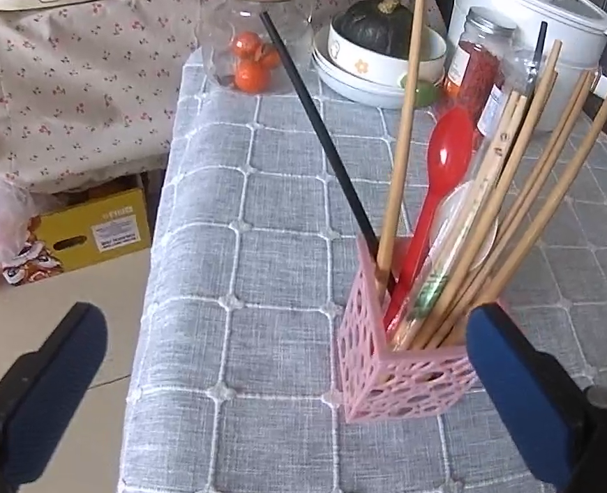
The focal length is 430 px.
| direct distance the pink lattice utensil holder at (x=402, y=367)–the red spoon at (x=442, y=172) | 102 mm |
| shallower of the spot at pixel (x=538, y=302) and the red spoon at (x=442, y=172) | the red spoon at (x=442, y=172) |
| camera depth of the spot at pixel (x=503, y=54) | 391 mm |
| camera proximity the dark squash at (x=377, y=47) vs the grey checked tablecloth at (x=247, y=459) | the grey checked tablecloth |
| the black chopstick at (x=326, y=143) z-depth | 200 mm |
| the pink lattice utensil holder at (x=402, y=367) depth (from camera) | 197 mm |
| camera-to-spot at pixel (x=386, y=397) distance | 228 mm |
